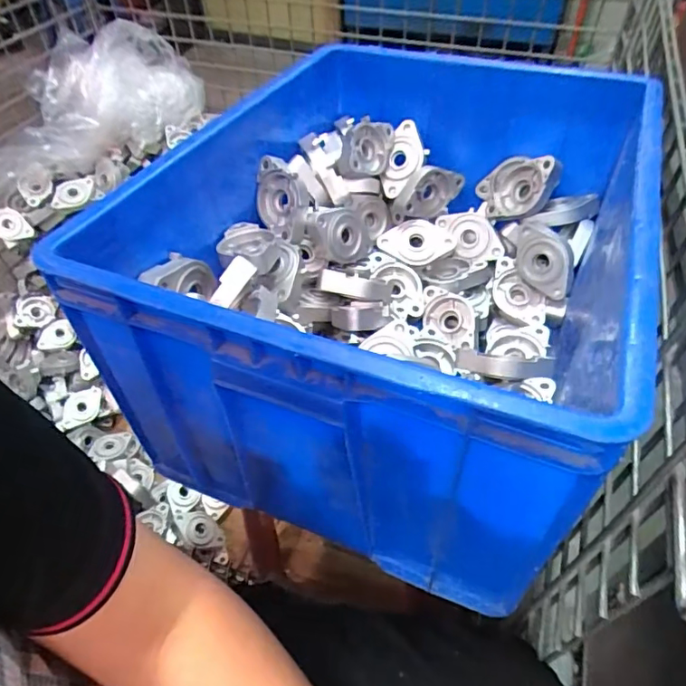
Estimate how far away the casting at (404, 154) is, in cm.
70.2
